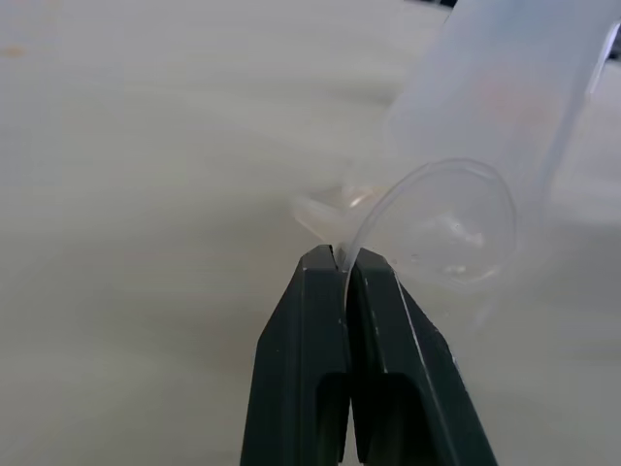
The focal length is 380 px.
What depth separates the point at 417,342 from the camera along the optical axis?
0.063 metres

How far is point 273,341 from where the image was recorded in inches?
2.47

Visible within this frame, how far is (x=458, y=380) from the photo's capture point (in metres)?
0.060

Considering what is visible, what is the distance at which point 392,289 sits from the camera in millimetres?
72

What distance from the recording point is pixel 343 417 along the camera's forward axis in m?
0.062

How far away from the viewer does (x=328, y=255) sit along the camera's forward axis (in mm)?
83

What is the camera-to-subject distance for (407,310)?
68 millimetres
